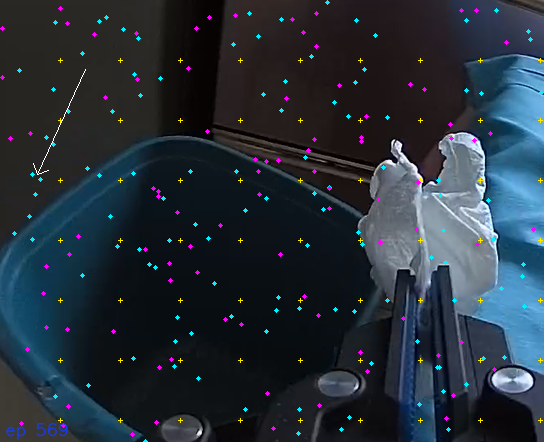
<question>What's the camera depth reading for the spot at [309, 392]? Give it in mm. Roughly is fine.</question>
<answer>approximately 81 millimeters</answer>
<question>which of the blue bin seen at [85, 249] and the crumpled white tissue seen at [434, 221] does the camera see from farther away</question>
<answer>the blue bin</answer>
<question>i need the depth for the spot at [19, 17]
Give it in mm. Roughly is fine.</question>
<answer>approximately 602 millimeters</answer>
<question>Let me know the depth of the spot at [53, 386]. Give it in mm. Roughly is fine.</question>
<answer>approximately 211 millimeters</answer>
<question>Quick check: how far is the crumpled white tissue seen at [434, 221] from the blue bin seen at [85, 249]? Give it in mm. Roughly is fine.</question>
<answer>approximately 258 millimeters</answer>
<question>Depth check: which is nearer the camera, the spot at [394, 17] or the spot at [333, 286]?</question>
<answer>the spot at [333, 286]</answer>
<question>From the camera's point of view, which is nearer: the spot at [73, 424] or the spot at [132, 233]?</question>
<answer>the spot at [73, 424]</answer>
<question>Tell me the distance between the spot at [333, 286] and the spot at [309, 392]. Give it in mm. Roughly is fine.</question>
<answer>approximately 261 millimeters</answer>
